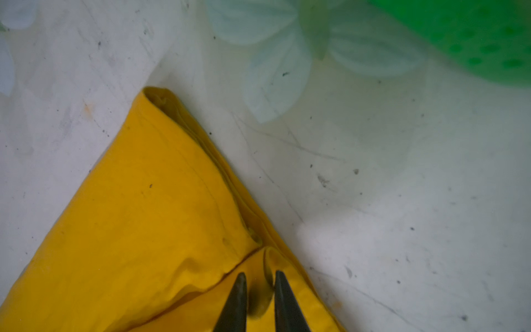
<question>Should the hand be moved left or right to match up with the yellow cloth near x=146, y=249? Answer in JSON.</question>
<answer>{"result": "left"}</answer>
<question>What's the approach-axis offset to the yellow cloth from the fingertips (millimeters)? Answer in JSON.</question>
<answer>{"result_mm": 41}</answer>
